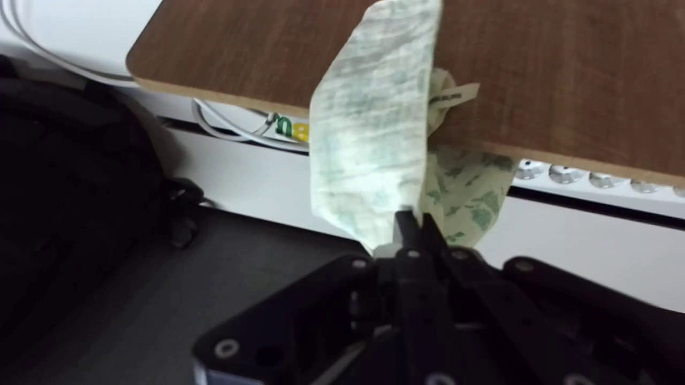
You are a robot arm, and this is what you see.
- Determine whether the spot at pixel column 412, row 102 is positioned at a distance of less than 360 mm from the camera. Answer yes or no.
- Yes
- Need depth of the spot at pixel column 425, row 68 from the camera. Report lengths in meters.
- Approx. 0.169 m
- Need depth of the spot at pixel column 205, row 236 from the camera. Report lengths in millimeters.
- Approx. 690 mm
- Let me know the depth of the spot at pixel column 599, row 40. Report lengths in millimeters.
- Approx. 237 mm
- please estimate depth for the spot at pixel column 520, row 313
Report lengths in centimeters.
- Approx. 9.2 cm
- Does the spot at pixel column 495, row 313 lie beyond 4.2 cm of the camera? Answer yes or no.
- Yes
